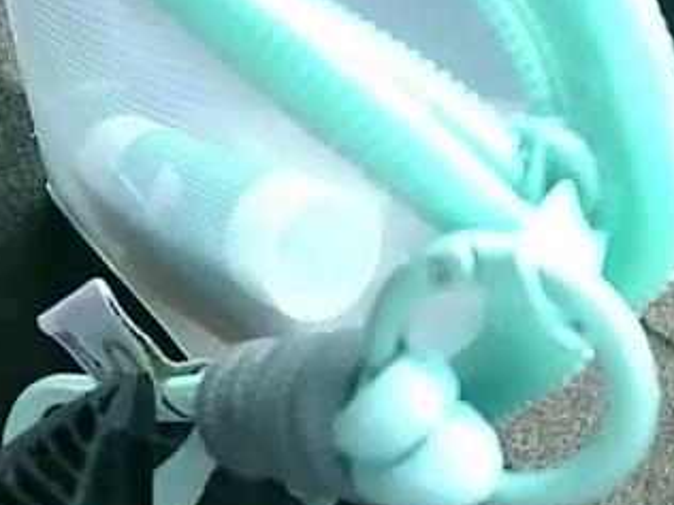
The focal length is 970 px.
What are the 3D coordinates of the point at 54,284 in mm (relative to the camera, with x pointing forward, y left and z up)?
(255, 76, -9)

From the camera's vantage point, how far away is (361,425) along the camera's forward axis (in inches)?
3.83

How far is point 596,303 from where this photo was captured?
3.60 inches

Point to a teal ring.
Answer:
[615,393]

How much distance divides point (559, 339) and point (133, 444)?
0.182 feet

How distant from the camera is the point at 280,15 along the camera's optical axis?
93 millimetres

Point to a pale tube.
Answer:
(227, 212)

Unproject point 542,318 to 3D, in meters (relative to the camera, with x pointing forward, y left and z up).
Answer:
(0.093, -0.019, -0.006)

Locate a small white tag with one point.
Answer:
[86, 329]

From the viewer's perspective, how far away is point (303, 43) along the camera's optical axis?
0.305 ft

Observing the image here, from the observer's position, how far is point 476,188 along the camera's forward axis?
0.310 ft

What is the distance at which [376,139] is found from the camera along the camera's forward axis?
94mm

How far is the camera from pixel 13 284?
0.253 metres

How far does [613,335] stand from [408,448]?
2.2cm

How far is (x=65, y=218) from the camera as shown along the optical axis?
0.260m

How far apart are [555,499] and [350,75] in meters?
0.047

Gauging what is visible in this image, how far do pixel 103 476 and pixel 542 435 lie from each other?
7.29 inches
